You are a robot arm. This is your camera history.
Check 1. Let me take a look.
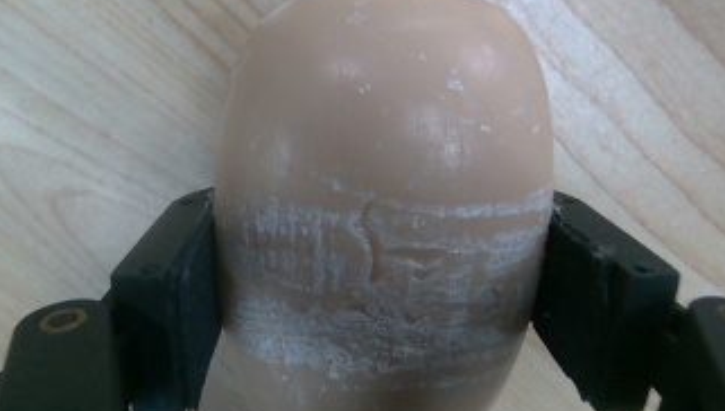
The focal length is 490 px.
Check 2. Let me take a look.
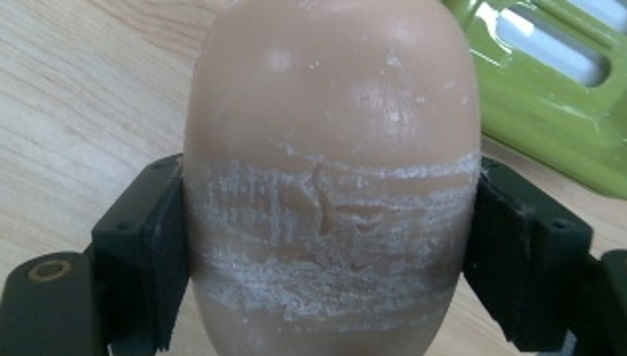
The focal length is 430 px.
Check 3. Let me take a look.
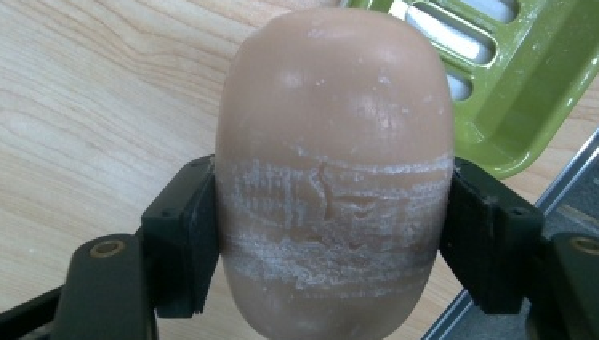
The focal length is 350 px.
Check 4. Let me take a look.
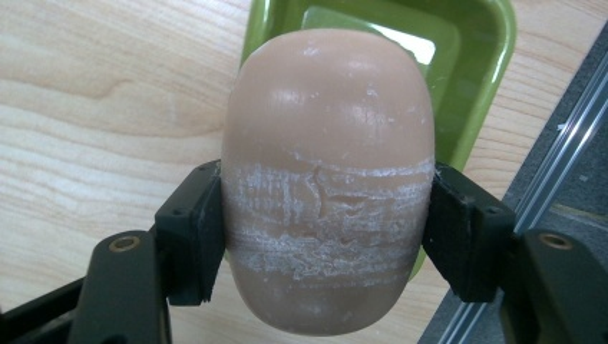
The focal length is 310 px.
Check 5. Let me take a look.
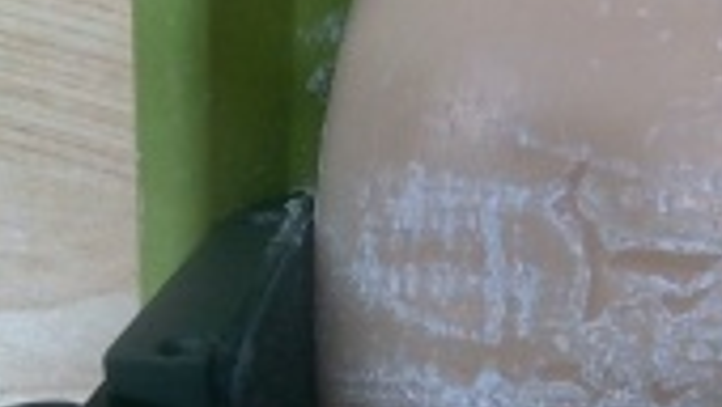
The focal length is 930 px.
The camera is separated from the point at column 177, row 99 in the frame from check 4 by 14.4 centimetres.
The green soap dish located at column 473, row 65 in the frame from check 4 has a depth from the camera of 12.4 centimetres.
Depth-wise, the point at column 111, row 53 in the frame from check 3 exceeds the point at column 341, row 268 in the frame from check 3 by 7.4 centimetres.
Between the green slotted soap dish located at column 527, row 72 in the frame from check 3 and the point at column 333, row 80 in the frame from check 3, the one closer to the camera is the point at column 333, row 80 in the frame from check 3.
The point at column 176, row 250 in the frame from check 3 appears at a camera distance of 6.6 centimetres.
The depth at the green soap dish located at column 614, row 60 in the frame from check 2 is 13.6 centimetres.
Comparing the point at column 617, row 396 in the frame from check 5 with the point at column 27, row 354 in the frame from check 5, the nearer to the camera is the point at column 617, row 396 in the frame from check 5.
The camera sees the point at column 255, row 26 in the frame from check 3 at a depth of 14.6 centimetres.
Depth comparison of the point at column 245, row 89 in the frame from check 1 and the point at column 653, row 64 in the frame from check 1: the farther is the point at column 653, row 64 in the frame from check 1.
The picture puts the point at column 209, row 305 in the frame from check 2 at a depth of 8.0 centimetres.
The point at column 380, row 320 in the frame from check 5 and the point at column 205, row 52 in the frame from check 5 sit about 2.9 centimetres from each other.
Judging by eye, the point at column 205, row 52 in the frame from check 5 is 8.7 centimetres from the camera.
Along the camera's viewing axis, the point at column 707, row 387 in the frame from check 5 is 7.0 centimetres out.
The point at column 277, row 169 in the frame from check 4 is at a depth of 6.8 centimetres.
